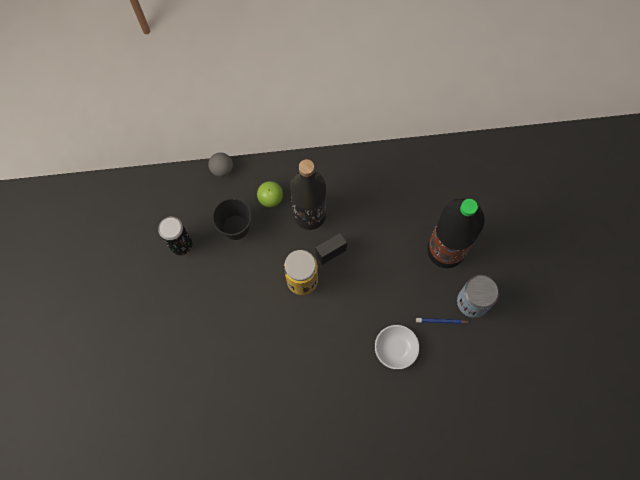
<question>I need the actual distance from the ball at pixel x=220, y=164 to the bottle at pixel x=455, y=232, not the on-screen one. I need it in m. No need to be exact. Reply in plain English.</question>
<answer>Straight-line distance, the ball at pixel x=220, y=164 to the bottle at pixel x=455, y=232: 0.6 m.</answer>
<question>How far back from the lens is the bottle at pixel x=455, y=232? I need it in m. No need to be exact. Answer in a sentence.</question>
<answer>The distance between the camera and the bottle at pixel x=455, y=232 comes out to 1.6 m.</answer>
<question>Tell me the distance between the camera and the ball at pixel x=220, y=164. I need it in m. No need to be exact. Answer in a sentence.</question>
<answer>The ball at pixel x=220, y=164 lies at roughly 1.8 m from the camera.</answer>
<question>How far is the can at pixel x=175, y=235 away from the point at x=29, y=67? I need it in m. No need to be exact. Answer in a sentence.</question>
<answer>The 3D distance between the can at pixel x=175, y=235 and the point at x=29, y=67 comes to 1.6 m.</answer>
<question>What's the distance to the point at x=442, y=239 from the camera position? I need it in m. No need to be exact. Tell me briefly.</question>
<answer>The point at x=442, y=239 sits 1.6 m from the camera.</answer>
<question>If I'm looking through this camera, how far away is the can at pixel x=175, y=235? I need it in m. No need to be exact. Answer in a sentence.</question>
<answer>The can at pixel x=175, y=235 appears at a camera distance of 1.7 m.</answer>
<question>What distance is the point at x=283, y=144 from the camera at? I need it in m. No need to be exact. Answer in a sentence.</question>
<answer>Measured from the camera, the point at x=283, y=144 is 2.8 m away.</answer>
<question>Need depth of the point at x=29, y=67 from the camera. I need it in m. No need to be exact. Answer in a sentence.</question>
<answer>The point at x=29, y=67 has a depth from the camera of 2.9 m.</answer>
